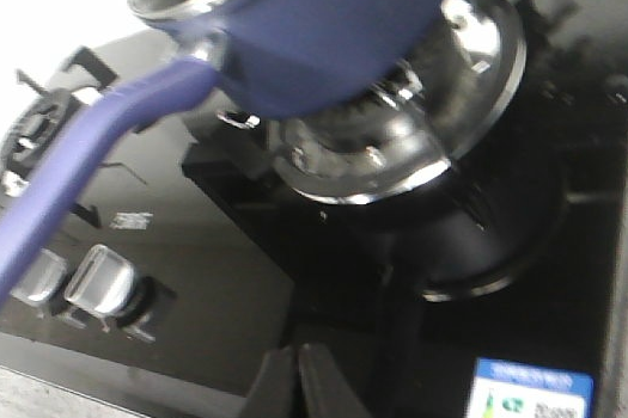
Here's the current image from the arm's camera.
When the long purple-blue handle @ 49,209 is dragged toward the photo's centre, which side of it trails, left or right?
left
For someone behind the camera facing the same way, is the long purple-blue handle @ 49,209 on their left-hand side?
yes
